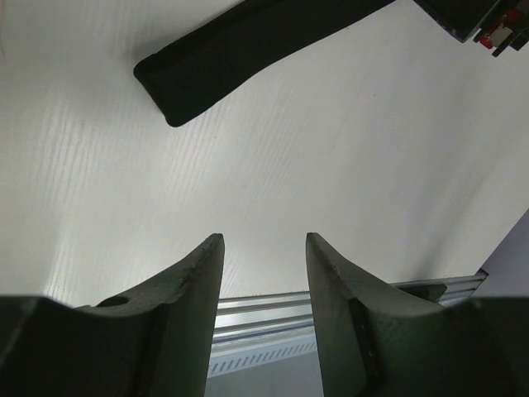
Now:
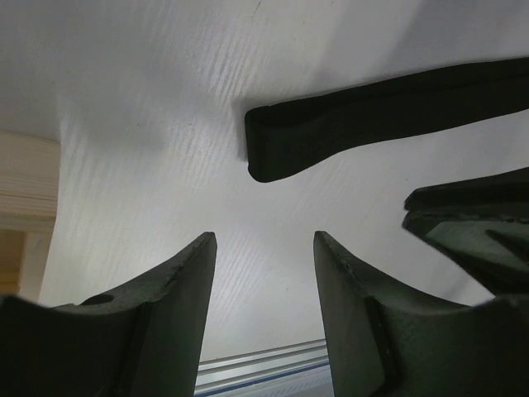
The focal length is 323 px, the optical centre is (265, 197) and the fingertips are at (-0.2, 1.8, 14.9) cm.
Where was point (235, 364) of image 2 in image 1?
[222, 309]
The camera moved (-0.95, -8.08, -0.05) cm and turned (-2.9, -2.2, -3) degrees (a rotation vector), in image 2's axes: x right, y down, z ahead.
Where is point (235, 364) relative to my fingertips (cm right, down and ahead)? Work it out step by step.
Match in image 1: (222, 309)
Lens distortion: small
Without the rotation = (222, 309) rotated by (2.9, 2.2, 3) degrees = (230, 289)
Disparity in y = 289 - 364 = -75 px
Pixels from centre = 289 - 197 = 92 px
Depth = (focal length · move down - pixels from centre · move ahead) / disparity = (323 · (-8.08) - 92 · (-0.05)) / (-75) = (-2609.84 - (-4.6)) / (-75) = -2605.24 / (-75) = 34.7 cm
Right of the camera ≈ -3.3 cm
Down from the camera ≈ 18.1 cm
From the fingertips = (right, down, depth) - fingertips = (-3.3, 18.1, 34.7) - (-0.2, 1.8, 14.9) = (-3.1, 16.3, 19.8) cm
Between the fingers? no
